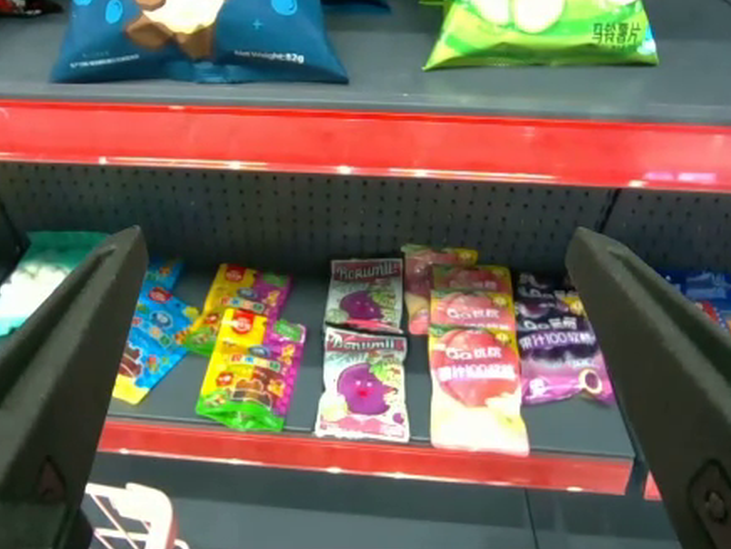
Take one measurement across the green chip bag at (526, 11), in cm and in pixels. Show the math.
Real span ≈ 13.9 cm
Endpoints: (447, 14), (643, 9)
Span in pixels = √((643 - 447)² + (14 - 9)²) = 196 px
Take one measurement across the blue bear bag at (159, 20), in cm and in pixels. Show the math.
Real span ≈ 17.2 cm
Endpoints: (71, 20), (322, 20)
Span in pixels = 322 - 71 = 251 px
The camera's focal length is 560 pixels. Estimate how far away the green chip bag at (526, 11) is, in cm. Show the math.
Depth = focal length · real span / span in pixels = 560 · 13.9 / 196 = 39.7 cm
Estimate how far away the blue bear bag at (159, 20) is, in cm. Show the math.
Depth = focal length · real span / span in pixels = 560 · 17.2 / 251 = 38.4 cm
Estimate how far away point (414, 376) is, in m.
0.705
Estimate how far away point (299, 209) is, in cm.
83.0
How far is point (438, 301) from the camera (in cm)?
76.9
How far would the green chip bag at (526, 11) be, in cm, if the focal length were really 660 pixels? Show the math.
Depth = focal length · real span / span in pixels = 660 · 13.9 / 196 = 46.8 cm
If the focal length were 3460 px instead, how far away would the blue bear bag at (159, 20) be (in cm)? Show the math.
Depth = focal length · real span / span in pixels = 3460 · 17.2 / 251 = 237.1 cm
